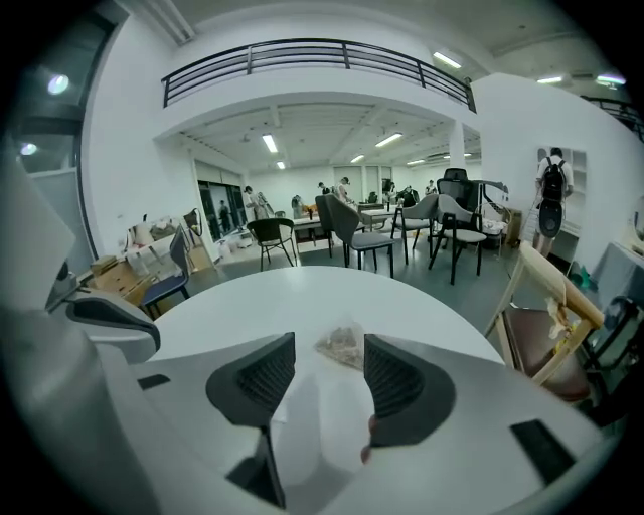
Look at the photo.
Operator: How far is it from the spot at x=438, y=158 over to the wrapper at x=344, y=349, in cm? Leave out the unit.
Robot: 742.5
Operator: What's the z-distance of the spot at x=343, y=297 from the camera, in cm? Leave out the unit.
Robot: 23.3
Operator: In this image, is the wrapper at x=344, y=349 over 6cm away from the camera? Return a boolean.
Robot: True
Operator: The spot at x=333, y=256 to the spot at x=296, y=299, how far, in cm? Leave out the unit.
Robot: 193.1
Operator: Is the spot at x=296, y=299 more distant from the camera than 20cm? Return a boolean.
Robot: True
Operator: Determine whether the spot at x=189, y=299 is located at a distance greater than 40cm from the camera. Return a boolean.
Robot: False
